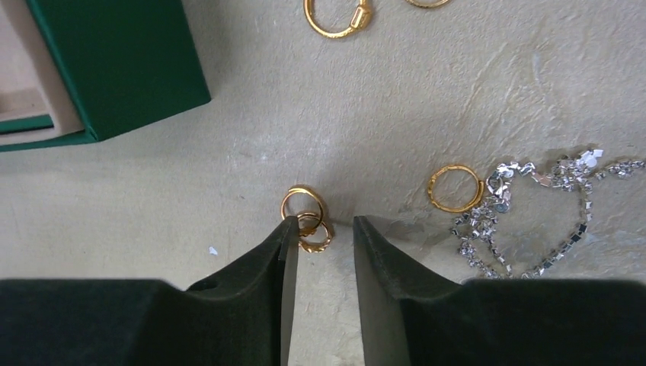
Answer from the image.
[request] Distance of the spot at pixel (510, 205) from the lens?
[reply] 5.1 inches
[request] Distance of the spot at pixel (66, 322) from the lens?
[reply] 1.3 inches
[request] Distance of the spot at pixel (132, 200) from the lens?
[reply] 7.4 inches
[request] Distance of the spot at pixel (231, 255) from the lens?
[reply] 7.3 inches
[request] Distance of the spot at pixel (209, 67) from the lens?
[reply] 5.5 inches
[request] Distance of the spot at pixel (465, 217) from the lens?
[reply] 5.3 inches
